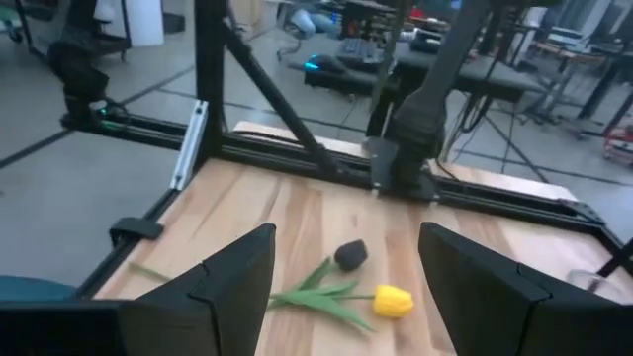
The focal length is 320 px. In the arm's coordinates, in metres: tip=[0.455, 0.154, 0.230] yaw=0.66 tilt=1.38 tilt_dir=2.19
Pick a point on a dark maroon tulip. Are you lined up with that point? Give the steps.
Dark maroon tulip: pixel (349, 254)
Going straight down, the gripper lands: below the picture
Offset right in the picture ≈ 0.074 m
Offset up in the picture ≈ 0.213 m
Picture right, in the arm's axes = (cos(yaw), sin(yaw)) = (cos(0.66), sin(0.66)) = (0.790, 0.613)
Picture up, in the arm's axes = (-sin(yaw), cos(yaw)) = (-0.613, 0.790)
Move = offset right × picture right + offset up × picture up = 0.074 × (0.790, 0.613) + 0.213 × (-0.613, 0.790) = (-0.072, 0.214) m
New position = tip + move = (0.455, 0.154) + (-0.072, 0.214) = (0.383, 0.368) m
Length of the move = √((-0.072)² + 0.214²) = 0.226 m
Lined up (within 0.02 m)? 0.226 ≥ 0.02, so no
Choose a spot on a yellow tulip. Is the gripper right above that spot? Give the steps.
Yellow tulip: pixel (393, 300)
Going straight down, the gripper lands: below the picture
Offset right in the picture ≈ 0.119 m
Offset up in the picture ≈ 0.150 m
Picture right, in the arm's axes = (cos(yaw), sin(yaw)) = (cos(0.66), sin(0.66)) = (0.790, 0.613)
Picture up, in the arm's axes = (-sin(yaw), cos(yaw)) = (-0.613, 0.790)
Move = offset right × picture right + offset up × picture up = 0.119 × (0.790, 0.613) + 0.150 × (-0.613, 0.790) = (0.002, 0.191) m
New position = tip + move = (0.455, 0.154) + (0.002, 0.191) = (0.457, 0.345) m
Length of the move = √(0.002² + 0.191²) = 0.191 m
Lined up (within 0.02 m)? 0.191 ≥ 0.02, so no
